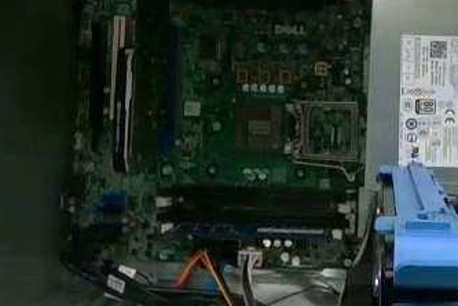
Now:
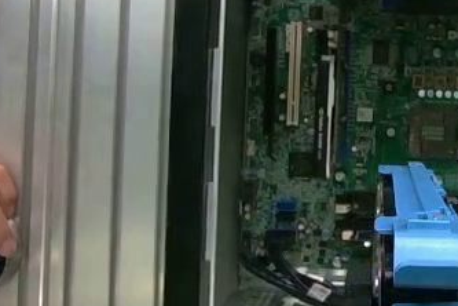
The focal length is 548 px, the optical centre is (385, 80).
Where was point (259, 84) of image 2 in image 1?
[87, 78]
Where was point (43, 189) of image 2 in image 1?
out of view
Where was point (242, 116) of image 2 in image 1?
[69, 110]
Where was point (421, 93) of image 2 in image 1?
[245, 87]
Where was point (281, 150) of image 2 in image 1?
[108, 144]
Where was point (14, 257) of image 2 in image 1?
out of view
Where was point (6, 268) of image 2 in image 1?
out of view
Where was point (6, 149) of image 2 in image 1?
out of view
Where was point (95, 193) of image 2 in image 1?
out of view
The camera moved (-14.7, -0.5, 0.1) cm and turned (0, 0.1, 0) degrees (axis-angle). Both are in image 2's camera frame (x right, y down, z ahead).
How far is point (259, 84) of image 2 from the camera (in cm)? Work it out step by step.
Match in image 1: (87, 78)
Lens distortion: small
Without the rotation = (87, 78) rotated by (0, -0.1, 0) degrees = (86, 78)
Disparity in x = 86 − 259 = -173 px
Pixels from centre = 86 − 385 = -299 px
Depth = (focal length × move right − pixels from centre × move ahead) ÷ disparity = (548 × (-14.7) − (-299) × 0.1) ÷ (-173) = (-8055.6 − (-29.9)) ÷ (-173) = -8025.7 ÷ (-173) = 46.4 cm
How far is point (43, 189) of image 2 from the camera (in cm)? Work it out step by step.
Match in image 1: out of view, so can't triangulate
Estimated depth ≈ 47.8 cm
